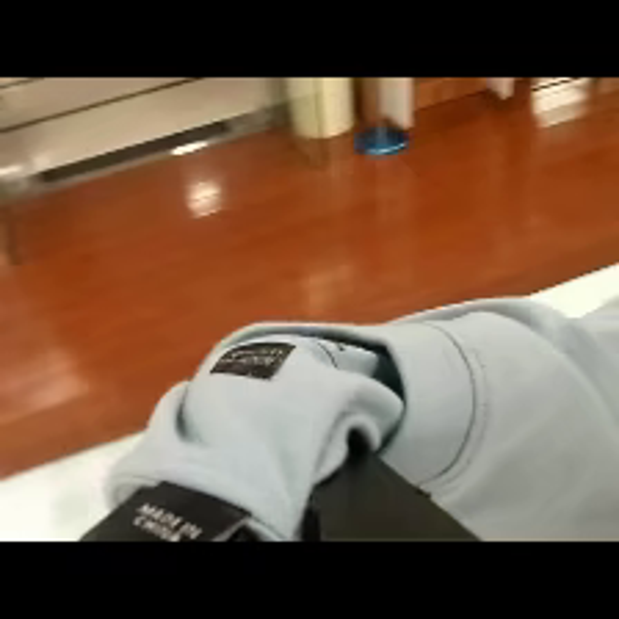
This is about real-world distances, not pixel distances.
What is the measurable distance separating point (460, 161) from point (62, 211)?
58.32 inches

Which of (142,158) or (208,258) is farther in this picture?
(142,158)

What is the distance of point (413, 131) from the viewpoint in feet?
8.840

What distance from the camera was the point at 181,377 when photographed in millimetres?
1785

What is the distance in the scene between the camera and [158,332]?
75.68 inches

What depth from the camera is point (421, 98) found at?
2706 mm

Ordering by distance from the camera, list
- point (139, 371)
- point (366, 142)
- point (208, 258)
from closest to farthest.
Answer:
point (139, 371) < point (208, 258) < point (366, 142)

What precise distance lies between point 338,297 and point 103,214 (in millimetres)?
971

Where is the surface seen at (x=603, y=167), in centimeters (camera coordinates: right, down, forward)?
(111.9, -54.4, 235.4)

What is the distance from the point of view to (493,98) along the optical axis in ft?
9.279

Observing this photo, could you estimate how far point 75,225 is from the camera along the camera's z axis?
2366 mm

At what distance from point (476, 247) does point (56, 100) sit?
60.68 inches

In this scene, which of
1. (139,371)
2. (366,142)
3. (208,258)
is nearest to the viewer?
(139,371)

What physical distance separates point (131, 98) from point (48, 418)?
51.93 inches

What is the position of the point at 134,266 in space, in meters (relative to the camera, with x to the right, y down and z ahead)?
(-0.503, -0.175, 2.166)

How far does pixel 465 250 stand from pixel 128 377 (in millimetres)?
1098

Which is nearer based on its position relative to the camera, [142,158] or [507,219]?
[507,219]

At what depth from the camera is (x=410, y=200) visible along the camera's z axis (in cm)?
231.9

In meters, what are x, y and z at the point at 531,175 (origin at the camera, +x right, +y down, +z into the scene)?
(0.866, -0.516, 2.360)

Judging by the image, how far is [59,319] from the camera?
78.60 inches

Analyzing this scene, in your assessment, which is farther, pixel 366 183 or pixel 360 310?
pixel 366 183

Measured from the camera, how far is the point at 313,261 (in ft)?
6.953

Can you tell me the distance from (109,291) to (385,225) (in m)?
0.926
